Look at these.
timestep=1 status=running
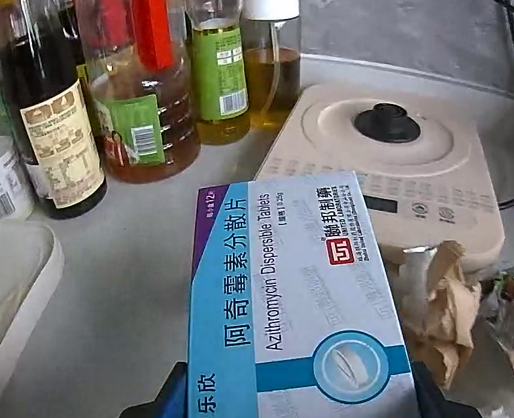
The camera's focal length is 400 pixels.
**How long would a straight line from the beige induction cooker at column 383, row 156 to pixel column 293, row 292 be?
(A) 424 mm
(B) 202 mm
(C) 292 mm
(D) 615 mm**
(B) 202 mm

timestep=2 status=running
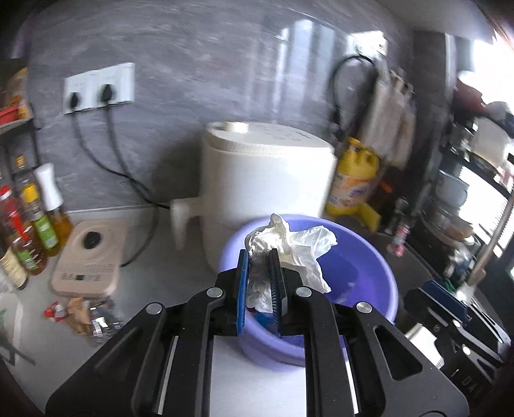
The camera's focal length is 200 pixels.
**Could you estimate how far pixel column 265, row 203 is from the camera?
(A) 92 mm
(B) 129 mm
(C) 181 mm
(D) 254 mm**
(D) 254 mm

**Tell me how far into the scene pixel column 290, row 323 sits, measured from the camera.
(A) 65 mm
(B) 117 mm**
(A) 65 mm

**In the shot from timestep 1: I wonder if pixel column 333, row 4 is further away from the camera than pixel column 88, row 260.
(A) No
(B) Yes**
(B) Yes

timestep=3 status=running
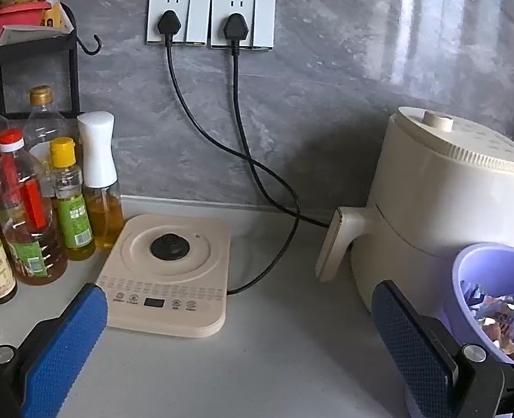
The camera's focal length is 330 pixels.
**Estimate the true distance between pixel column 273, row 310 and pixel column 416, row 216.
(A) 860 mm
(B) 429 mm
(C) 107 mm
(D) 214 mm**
(D) 214 mm

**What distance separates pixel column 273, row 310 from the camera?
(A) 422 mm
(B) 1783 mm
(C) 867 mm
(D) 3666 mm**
(A) 422 mm

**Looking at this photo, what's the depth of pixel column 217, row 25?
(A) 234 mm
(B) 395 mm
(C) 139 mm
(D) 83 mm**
(B) 395 mm

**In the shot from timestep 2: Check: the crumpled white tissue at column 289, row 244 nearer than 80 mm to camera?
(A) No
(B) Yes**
(A) No

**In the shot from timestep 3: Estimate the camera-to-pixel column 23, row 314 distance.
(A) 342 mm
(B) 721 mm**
(A) 342 mm

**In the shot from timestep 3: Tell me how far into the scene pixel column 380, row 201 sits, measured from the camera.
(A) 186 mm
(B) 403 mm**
(B) 403 mm

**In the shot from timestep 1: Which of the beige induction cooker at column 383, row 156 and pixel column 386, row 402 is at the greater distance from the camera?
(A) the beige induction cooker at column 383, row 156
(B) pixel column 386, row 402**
(A) the beige induction cooker at column 383, row 156

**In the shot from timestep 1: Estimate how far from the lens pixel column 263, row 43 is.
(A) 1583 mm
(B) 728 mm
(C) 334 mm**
(C) 334 mm

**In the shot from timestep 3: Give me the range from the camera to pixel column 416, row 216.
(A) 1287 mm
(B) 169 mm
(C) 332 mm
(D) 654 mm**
(C) 332 mm

